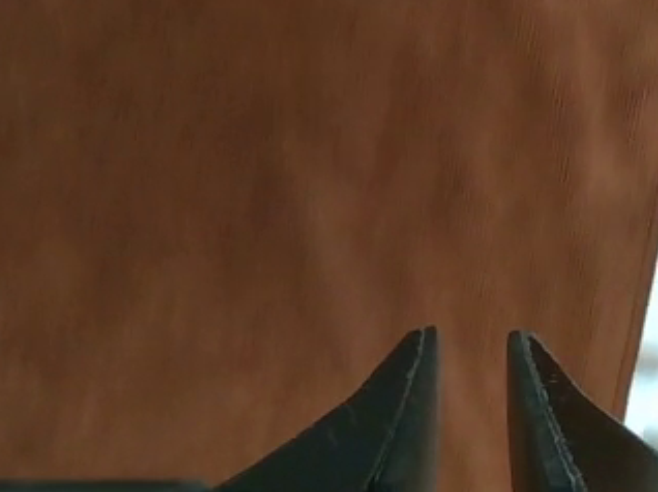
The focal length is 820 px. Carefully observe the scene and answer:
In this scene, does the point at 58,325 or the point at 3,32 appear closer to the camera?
the point at 3,32

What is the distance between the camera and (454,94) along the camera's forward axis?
0.663 feet

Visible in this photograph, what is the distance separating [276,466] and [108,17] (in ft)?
0.495

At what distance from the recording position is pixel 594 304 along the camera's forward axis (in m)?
0.220

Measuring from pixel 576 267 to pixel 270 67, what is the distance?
9.6 cm

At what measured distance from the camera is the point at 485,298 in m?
0.223

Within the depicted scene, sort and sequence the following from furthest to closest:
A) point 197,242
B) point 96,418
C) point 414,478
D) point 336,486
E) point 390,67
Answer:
point 96,418 > point 197,242 > point 390,67 > point 414,478 > point 336,486

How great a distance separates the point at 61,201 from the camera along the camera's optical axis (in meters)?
0.228

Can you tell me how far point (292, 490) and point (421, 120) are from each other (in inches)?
5.57

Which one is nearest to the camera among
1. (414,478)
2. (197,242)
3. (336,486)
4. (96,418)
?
(336,486)

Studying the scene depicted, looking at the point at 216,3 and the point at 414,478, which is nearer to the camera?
the point at 414,478

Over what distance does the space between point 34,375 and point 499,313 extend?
0.135m

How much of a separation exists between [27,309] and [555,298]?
0.147 meters

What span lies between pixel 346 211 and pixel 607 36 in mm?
80

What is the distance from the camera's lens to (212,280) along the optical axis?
23.2 centimetres

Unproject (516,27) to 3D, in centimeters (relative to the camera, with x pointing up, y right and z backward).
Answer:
(5.3, 4.5, -19.4)

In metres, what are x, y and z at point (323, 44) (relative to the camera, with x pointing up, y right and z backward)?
(0.049, -0.001, -0.202)

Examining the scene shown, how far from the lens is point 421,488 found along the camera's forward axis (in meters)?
0.112

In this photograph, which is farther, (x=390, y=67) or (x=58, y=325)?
(x=58, y=325)

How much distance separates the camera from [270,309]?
233 mm

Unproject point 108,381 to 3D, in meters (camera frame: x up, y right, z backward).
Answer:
(-0.039, -0.062, -0.249)

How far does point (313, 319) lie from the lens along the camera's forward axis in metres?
0.233

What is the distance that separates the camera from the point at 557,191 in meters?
0.208
